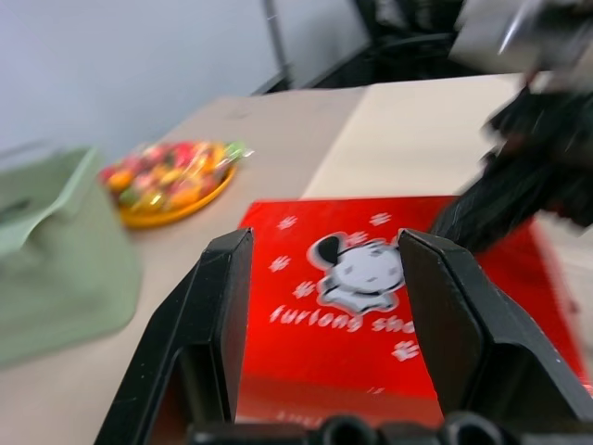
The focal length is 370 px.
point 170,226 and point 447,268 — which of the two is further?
point 170,226

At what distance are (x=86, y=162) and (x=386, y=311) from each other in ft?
0.990

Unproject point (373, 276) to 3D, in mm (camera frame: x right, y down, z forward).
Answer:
(49, 34, 231)

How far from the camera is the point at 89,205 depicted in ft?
1.081

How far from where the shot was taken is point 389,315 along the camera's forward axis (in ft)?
0.679

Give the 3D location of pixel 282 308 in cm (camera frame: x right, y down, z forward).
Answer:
(-0.9, 5.4, 23.2)

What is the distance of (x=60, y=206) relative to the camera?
0.903 feet

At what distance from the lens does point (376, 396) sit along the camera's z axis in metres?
0.179

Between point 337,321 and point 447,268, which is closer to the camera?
point 447,268

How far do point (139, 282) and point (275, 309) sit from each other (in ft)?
0.746

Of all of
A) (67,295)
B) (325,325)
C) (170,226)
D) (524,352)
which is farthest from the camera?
(170,226)

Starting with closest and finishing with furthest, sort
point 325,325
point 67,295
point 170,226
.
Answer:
point 325,325
point 67,295
point 170,226

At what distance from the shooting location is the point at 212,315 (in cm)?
6.3

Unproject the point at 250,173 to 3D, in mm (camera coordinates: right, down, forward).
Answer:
(-70, -76, 564)

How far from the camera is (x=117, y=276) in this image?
34.8 centimetres

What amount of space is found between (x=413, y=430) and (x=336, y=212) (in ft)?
0.789

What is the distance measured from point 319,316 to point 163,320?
0.541 feet

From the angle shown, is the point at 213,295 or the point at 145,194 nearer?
the point at 213,295

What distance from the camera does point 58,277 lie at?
0.294 metres

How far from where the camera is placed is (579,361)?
16.4 cm

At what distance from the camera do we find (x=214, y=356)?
0.061 metres

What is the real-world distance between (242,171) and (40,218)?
1.110 feet

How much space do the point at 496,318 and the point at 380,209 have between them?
222 millimetres
